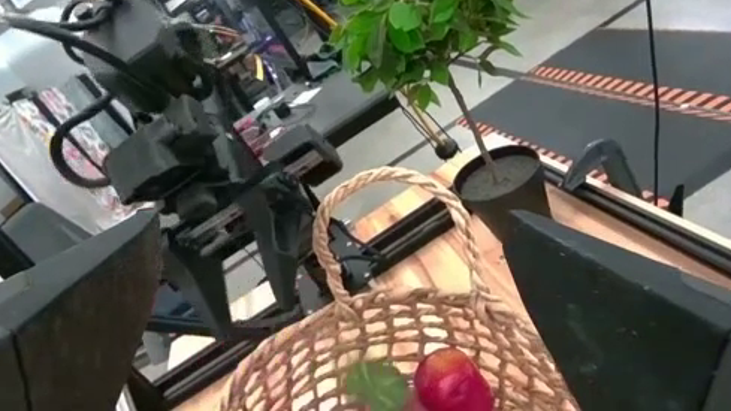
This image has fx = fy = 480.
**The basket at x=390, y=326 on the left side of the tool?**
No.

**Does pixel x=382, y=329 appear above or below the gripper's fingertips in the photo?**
Pixel x=382, y=329 appears below the gripper's fingertips in the photo.

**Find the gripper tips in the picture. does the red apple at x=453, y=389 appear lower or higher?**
The red apple at x=453, y=389 is lower in the picture.

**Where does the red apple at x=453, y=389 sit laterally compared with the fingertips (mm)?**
Just about 121mm right.

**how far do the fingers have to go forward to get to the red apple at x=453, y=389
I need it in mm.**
Approximately 205mm.

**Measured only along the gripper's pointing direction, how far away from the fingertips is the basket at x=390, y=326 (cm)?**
Around 25.6cm to go.

